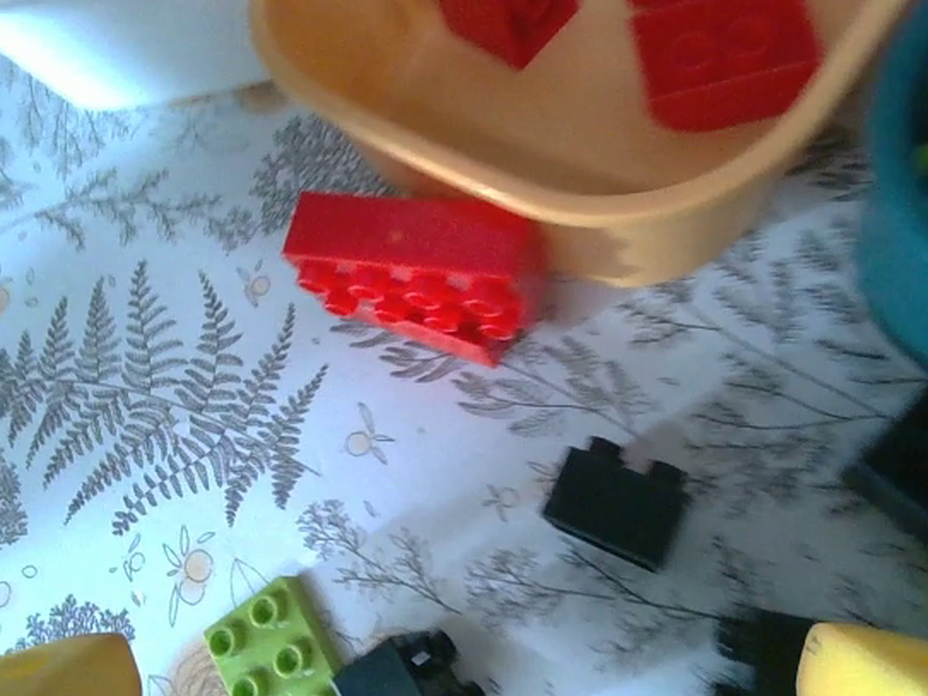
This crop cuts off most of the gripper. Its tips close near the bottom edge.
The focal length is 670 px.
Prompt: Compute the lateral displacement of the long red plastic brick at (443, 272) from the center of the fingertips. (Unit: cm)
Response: Left by 0.5 centimetres

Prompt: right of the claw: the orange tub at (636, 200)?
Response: Yes

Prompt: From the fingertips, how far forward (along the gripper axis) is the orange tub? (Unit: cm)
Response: 7.6 centimetres

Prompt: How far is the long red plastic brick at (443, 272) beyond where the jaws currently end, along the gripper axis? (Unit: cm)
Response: 9.2 centimetres

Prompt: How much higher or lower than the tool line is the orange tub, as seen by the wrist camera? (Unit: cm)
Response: Up by 5.2 centimetres

